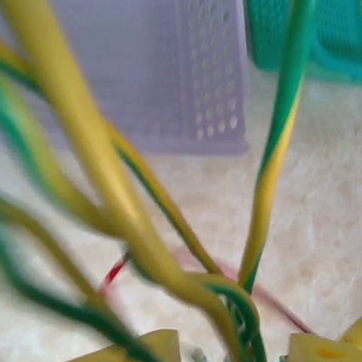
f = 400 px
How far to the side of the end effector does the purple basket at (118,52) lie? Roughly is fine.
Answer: 10 centimeters left
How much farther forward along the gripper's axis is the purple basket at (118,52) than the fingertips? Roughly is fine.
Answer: 29 centimeters
